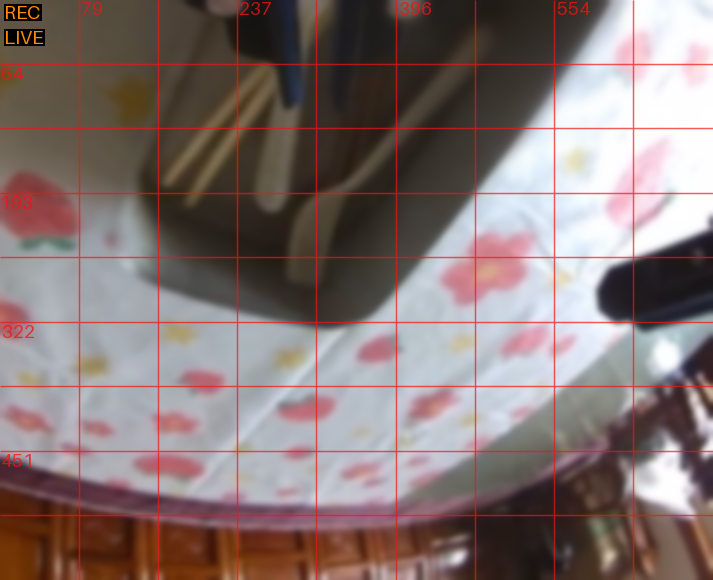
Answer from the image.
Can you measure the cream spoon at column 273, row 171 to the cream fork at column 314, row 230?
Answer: 0.037 metres
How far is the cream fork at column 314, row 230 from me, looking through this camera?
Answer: 0.220 metres
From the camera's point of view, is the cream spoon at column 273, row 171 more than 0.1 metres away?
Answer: Yes
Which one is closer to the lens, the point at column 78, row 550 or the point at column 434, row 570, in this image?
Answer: The point at column 78, row 550
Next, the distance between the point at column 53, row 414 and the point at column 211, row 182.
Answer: 0.303 metres
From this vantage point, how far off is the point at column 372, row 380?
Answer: 0.373 metres
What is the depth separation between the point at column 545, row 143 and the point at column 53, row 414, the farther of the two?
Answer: 0.107 metres
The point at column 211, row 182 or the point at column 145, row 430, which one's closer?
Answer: The point at column 211, row 182
